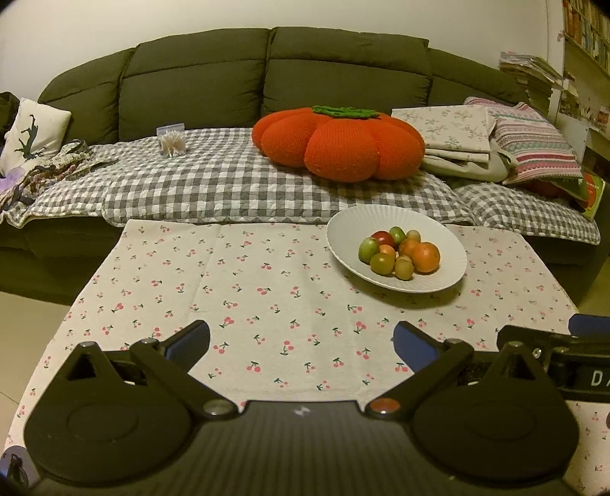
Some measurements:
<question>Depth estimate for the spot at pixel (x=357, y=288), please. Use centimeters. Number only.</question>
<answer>36.2</answer>
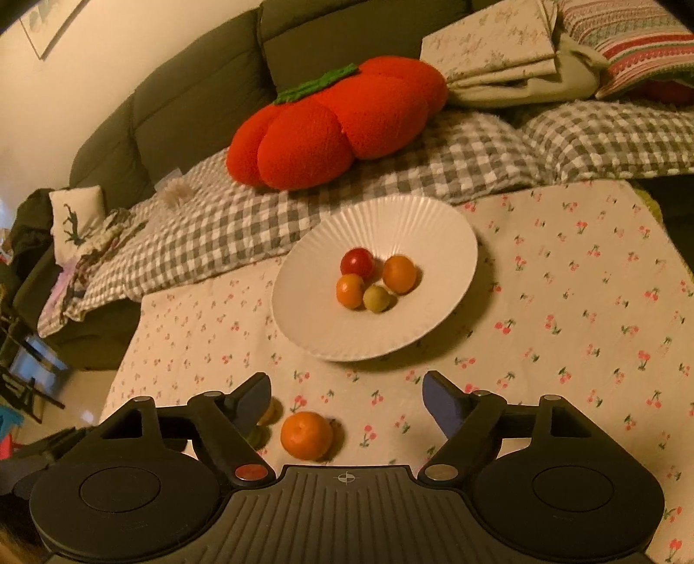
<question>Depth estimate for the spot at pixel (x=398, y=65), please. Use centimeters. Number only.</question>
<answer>36.9</answer>
